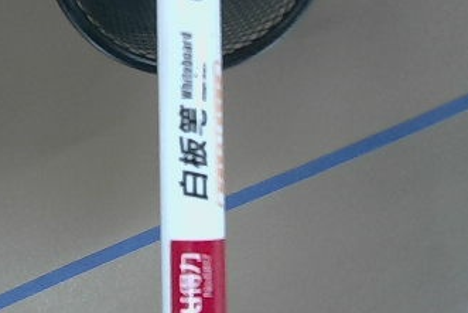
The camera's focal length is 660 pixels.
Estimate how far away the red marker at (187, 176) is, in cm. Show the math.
Physical span ≈ 1.4 cm
Endpoints: (160, 177), (223, 175)
Apparent span = sqrt((223 - 160)^2 + (177 - 175)^2) = 63 px
Depth = focal length * physical span / apparent span = 660 * 1.4 / 63 = 14.7 cm
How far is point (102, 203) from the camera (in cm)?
38.0
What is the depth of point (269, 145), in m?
0.377
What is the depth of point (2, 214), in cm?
37.5
